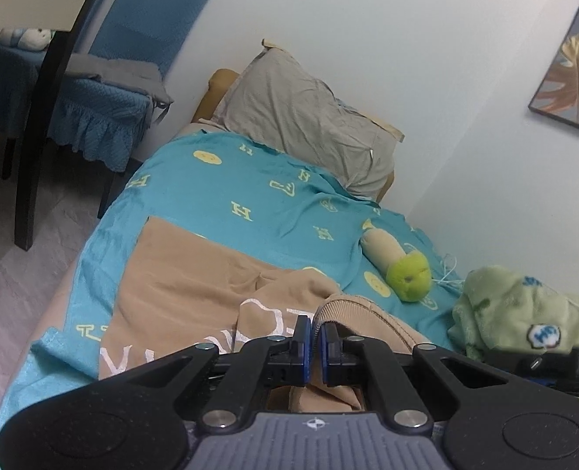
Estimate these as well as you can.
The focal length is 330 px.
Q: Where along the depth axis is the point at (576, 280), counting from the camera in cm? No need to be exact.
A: 72 cm.
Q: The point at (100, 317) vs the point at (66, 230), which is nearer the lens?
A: The point at (100, 317).
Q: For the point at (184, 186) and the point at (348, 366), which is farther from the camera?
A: The point at (184, 186).
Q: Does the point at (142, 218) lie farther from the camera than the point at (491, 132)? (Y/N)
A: N.
